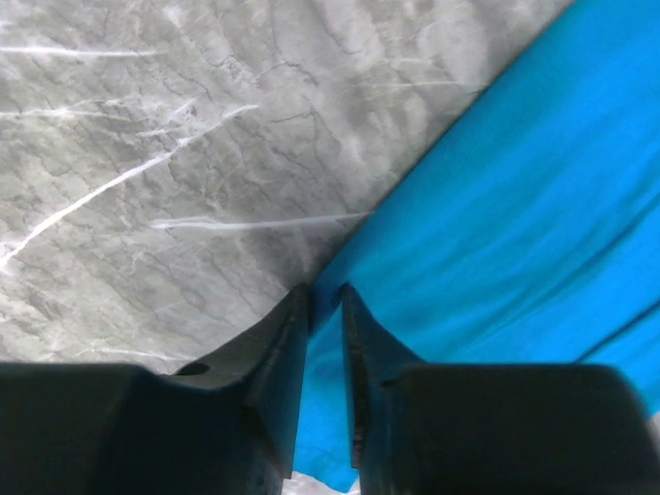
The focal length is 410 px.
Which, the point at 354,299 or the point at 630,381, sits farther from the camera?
the point at 630,381

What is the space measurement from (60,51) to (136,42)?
0.68 inches

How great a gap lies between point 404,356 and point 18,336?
0.137 meters

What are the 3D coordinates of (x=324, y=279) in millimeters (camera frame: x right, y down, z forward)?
(-5, 13, 148)

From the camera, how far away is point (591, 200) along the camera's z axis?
0.146 m

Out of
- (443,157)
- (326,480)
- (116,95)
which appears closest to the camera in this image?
(116,95)

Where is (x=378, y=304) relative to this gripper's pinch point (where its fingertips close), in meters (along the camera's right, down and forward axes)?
(0.021, 0.005, 0.011)

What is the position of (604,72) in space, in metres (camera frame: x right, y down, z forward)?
(0.078, -0.051, 0.118)

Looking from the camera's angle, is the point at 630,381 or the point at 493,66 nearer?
the point at 493,66

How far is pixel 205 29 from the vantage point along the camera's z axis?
0.315 feet

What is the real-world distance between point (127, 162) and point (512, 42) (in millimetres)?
111

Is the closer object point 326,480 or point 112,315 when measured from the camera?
point 112,315

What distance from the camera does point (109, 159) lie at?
0.110 meters

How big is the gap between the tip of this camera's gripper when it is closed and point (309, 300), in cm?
0.6

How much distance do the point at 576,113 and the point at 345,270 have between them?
0.294 ft

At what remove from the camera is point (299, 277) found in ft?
0.483

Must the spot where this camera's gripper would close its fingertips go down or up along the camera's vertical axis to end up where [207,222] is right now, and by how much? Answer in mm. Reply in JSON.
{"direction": "up", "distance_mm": 26}

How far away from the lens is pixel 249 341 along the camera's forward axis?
3.62 inches

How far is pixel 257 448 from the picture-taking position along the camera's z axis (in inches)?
2.40

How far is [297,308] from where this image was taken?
0.119 meters

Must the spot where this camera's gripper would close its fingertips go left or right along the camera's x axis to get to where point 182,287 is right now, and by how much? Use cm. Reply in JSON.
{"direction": "left", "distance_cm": 4.9}

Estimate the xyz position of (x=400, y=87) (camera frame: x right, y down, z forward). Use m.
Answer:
(0.017, -0.044, 0.113)

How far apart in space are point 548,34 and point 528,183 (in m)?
0.046

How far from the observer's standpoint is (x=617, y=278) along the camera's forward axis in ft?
0.582

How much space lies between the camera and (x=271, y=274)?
14.4cm

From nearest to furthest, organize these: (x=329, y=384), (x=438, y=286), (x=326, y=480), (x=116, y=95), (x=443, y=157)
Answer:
(x=116, y=95) < (x=443, y=157) < (x=438, y=286) < (x=329, y=384) < (x=326, y=480)

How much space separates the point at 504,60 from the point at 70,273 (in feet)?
0.482
